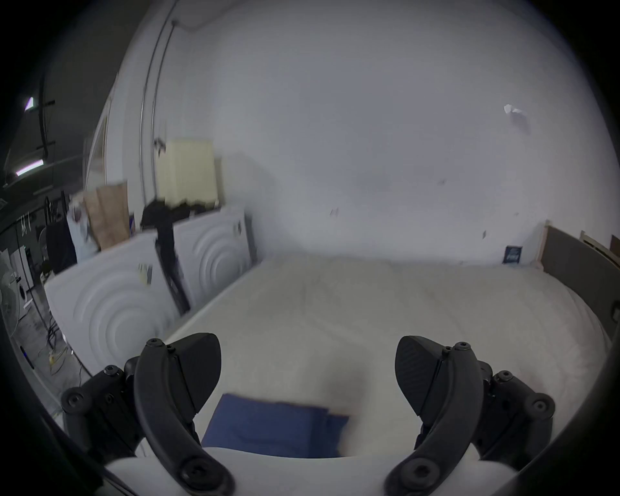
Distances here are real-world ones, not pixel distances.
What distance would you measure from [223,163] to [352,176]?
1.007 meters

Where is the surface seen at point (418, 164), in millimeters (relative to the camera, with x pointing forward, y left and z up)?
(834, -602, 470)

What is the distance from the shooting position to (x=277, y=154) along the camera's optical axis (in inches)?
43.10

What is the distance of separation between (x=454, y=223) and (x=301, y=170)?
0.991 metres

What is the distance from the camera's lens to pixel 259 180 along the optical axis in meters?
1.208

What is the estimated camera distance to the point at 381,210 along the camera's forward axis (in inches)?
39.41

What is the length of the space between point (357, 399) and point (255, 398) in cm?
23.6

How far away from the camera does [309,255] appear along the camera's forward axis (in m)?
1.134

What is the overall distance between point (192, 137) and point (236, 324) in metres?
1.682

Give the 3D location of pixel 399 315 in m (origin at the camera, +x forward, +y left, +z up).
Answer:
(0.564, -0.311, -0.228)

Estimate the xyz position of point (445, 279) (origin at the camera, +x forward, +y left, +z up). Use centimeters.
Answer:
(73.4, -65.9, -14.8)

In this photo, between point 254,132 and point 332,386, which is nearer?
point 332,386

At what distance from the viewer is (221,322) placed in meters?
0.584

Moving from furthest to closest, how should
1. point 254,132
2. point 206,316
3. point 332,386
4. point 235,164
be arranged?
point 235,164 → point 254,132 → point 206,316 → point 332,386

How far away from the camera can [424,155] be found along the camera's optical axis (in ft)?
2.635

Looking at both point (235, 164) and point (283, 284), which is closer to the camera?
point (283, 284)

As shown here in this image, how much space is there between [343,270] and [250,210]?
83.7 cm

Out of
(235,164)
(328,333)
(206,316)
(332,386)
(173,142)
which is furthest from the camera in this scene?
(235,164)

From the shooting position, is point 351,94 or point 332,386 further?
point 351,94

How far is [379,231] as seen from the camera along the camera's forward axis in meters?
1.046

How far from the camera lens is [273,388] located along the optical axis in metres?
0.359

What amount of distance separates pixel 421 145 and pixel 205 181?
137.9 centimetres

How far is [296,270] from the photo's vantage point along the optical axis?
94.5 centimetres
